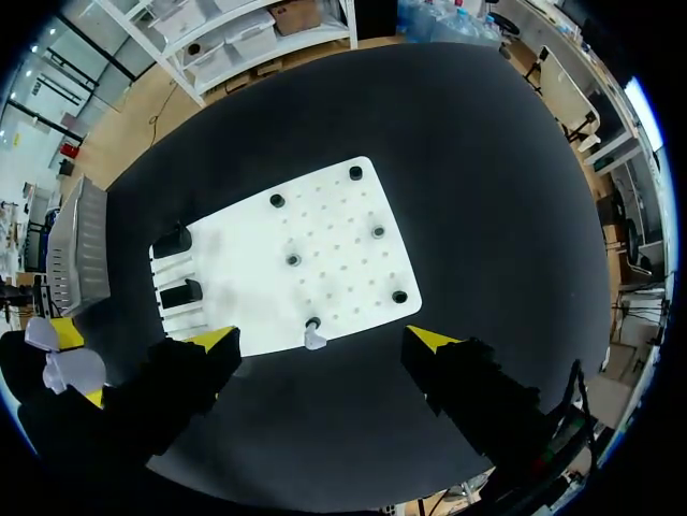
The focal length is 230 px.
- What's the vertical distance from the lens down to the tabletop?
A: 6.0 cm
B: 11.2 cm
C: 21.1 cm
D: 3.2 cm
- C
